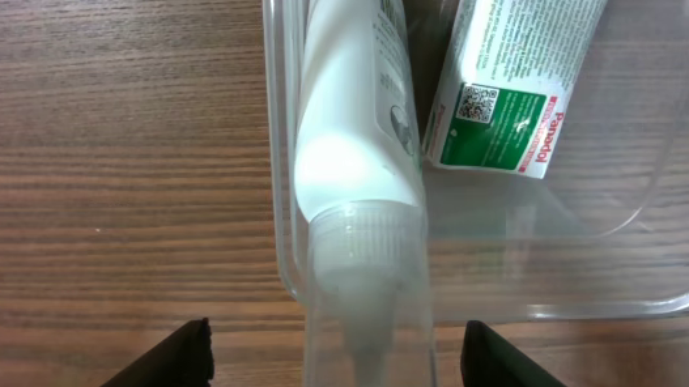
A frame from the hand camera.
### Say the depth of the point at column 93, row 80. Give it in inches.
I'd estimate 7.4 inches.

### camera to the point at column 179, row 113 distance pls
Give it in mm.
Estimated at 197 millimetres.

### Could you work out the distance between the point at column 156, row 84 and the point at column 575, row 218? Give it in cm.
They're about 22.1 centimetres apart.

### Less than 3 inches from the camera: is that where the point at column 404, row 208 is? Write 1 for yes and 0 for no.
0

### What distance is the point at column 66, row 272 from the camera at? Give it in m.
I'd say 0.233 metres.

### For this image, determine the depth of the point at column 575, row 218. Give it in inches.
8.9 inches.

